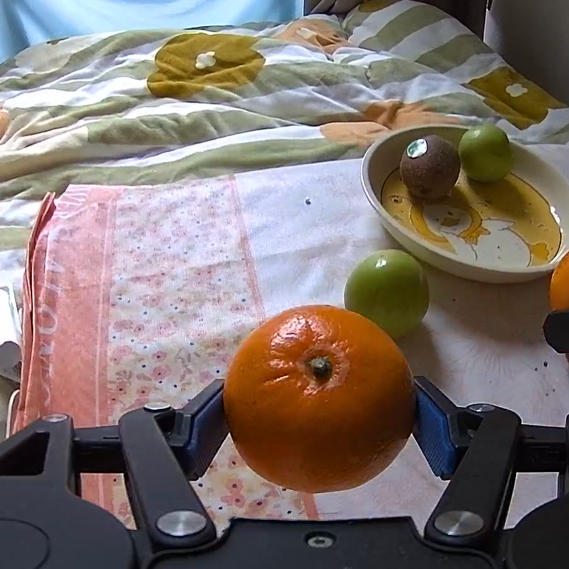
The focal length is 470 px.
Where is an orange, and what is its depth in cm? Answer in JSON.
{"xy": [319, 394], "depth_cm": 11.4}
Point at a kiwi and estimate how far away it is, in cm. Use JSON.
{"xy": [430, 164], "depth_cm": 36.4}
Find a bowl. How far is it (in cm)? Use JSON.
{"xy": [511, 229], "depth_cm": 36.8}
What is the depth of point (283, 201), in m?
0.389
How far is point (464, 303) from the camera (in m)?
0.320
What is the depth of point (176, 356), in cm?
28.2
